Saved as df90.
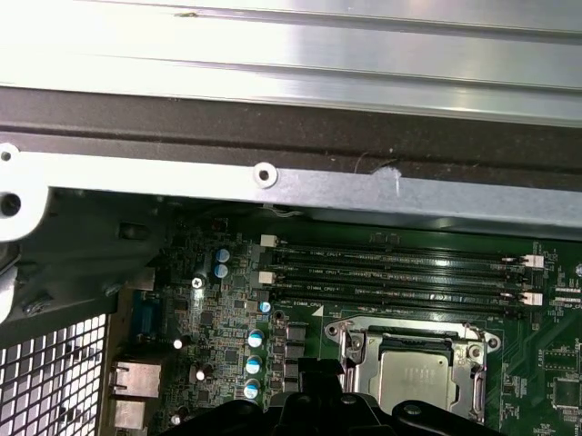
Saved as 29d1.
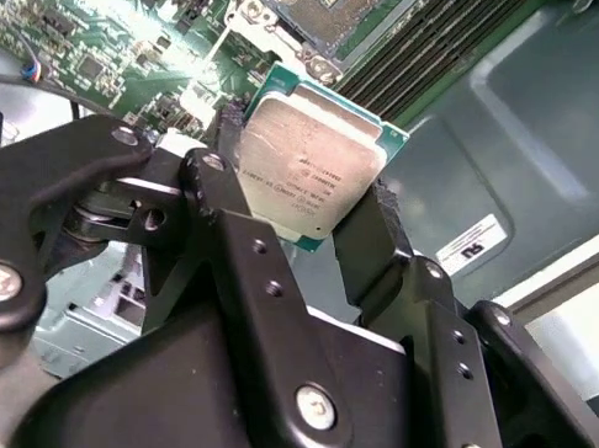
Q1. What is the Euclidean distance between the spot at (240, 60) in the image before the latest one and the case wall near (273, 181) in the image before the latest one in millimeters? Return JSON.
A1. {"estimate_mm": 211}

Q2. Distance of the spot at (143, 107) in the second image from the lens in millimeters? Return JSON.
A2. {"estimate_mm": 281}

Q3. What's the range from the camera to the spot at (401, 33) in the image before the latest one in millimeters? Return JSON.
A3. {"estimate_mm": 247}

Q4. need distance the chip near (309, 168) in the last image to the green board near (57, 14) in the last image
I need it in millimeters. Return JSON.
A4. {"estimate_mm": 188}

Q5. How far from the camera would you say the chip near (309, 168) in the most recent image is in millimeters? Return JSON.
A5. {"estimate_mm": 147}

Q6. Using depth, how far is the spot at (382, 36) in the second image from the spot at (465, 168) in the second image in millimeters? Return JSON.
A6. {"estimate_mm": 85}

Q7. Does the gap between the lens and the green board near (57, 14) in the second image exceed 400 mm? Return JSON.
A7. {"estimate": false}

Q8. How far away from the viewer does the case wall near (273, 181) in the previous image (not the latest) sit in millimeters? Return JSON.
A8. {"estimate_mm": 68}

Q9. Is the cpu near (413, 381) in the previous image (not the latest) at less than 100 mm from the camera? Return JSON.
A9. {"estimate": false}

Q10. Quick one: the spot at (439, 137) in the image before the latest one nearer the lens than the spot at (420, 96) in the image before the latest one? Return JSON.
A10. {"estimate": true}

